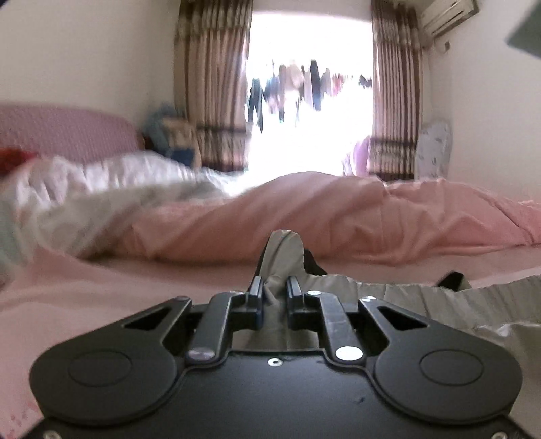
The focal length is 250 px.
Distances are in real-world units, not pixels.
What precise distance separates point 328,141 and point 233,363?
287.1 cm

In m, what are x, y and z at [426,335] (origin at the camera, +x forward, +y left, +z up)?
(0.061, -0.045, -0.034)

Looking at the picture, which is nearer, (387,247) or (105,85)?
(387,247)

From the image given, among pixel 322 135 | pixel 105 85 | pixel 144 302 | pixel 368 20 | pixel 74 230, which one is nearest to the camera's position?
pixel 144 302

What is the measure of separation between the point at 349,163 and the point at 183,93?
1908 mm

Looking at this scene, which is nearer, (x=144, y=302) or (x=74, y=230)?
(x=144, y=302)

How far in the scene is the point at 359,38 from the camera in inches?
78.93

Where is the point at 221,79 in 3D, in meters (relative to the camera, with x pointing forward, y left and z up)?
(1.986, 0.503, 1.282)

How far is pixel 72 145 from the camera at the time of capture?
984 mm

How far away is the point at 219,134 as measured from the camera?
215.5 cm

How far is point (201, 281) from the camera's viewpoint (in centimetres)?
40.4

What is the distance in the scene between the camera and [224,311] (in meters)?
0.082

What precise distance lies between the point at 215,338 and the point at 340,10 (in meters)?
2.783

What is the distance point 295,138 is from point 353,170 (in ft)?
2.426

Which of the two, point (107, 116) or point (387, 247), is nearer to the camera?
point (387, 247)

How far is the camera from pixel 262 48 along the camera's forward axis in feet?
7.050

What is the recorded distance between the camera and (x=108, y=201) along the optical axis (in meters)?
0.493

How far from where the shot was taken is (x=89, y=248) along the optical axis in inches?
17.01

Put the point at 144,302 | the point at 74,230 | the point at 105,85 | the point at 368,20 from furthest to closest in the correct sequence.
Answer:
the point at 368,20, the point at 105,85, the point at 74,230, the point at 144,302

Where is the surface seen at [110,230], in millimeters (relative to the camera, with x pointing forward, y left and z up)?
(468, 365, -19)

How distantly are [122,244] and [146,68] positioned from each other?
6.510 ft

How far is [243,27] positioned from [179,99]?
3.060ft

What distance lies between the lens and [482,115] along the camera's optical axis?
53.78 inches
